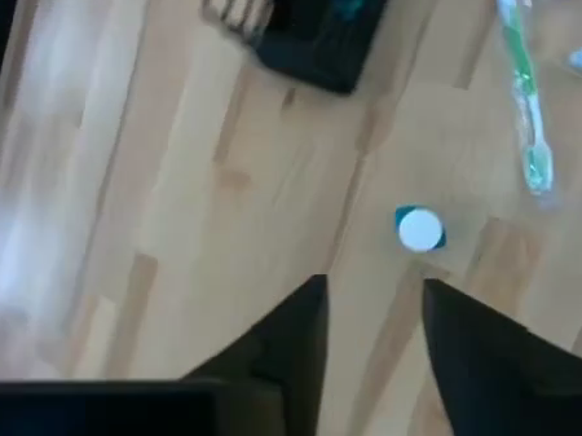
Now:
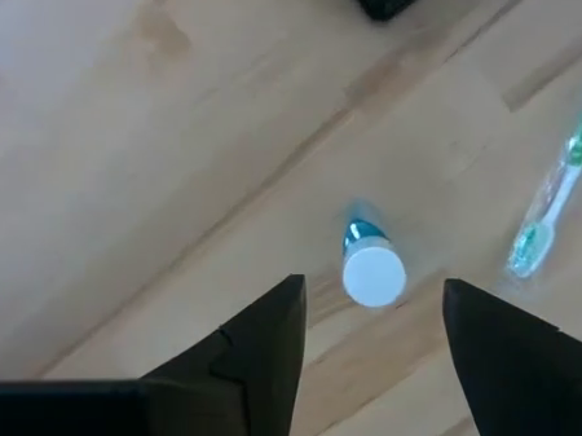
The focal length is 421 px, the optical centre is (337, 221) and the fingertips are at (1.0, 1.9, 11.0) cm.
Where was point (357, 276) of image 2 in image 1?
[409, 235]
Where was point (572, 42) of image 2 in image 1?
[474, 26]
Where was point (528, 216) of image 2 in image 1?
[522, 146]
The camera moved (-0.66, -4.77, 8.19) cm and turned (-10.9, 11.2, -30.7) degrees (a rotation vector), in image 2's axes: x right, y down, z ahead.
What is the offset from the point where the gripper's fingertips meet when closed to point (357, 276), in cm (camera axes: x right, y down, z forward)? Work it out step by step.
Same point in image 1: (409, 235)
Lens distortion: small
Corrected for the turn = (409, 235) rotated by (10.9, -11.2, 30.7) degrees = (334, 171)
Shift in y = 171 - 276 = -105 px
Pixels from centre = 171 - 221 = -50 px
Depth = (focal length * move down - pixels from centre * move ahead) / shift = (421 * (-4.77) - (-50) * 8.19) / (-105) = (-2008.17 - (-409.5)) / (-105) = -1598.67 / (-105) = 15.2 cm
Right of the camera = (x - centre x) * depth / focal length = (357 - 337) * 15.2 / 421 = 0.7 cm
Down from the camera = (y - centre y) * depth / focal length = (276 - 221) * 15.2 / 421 = 2.0 cm
From the fingertips = (right, down, depth) - fingertips = (0.7, 2.0, 15.2) - (1.0, 1.9, 11.0) = (-0.3, 0.1, 4.2) cm
Between the fingers? no
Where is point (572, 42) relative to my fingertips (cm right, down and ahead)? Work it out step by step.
Same point in image 1: (474, 26)
Lens distortion: small
Corrected for the turn = (474, 26) rotated by (10.9, -11.2, 30.7) degrees = (501, 23)
Shift in x = 501 - 572 = -71 px
Pixels from centre = 501 - 337 = 164 px
Depth = (focal length * move right - pixels from centre * move ahead) / shift = (421 * (-0.66) - 164 * 8.19) / (-71) = (-277.86 - 1343.16) / (-71) = -1621.02 / (-71) = 22.8 cm
Right of the camera ~ 12.9 cm
Down from the camera ~ -9.9 cm
From the fingertips = (right, down, depth) - fingertips = (12.9, -9.9, 22.8) - (1.0, 1.9, 11.0) = (11.9, -11.8, 11.8) cm
Between the fingers? no
